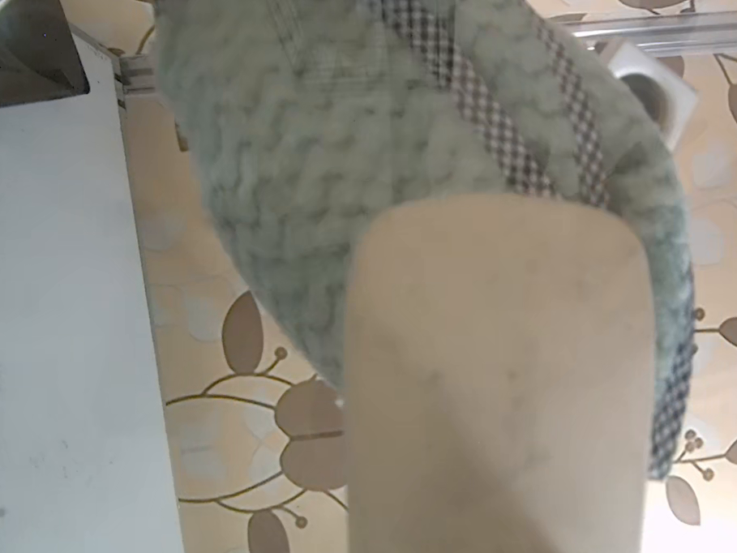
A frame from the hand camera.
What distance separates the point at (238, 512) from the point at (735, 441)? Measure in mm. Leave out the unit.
732

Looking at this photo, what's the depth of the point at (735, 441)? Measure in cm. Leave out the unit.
67.6

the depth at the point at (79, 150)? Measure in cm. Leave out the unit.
68.4

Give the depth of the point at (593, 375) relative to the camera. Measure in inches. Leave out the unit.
2.7

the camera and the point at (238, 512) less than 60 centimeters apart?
No

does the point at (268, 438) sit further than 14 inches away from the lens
Yes

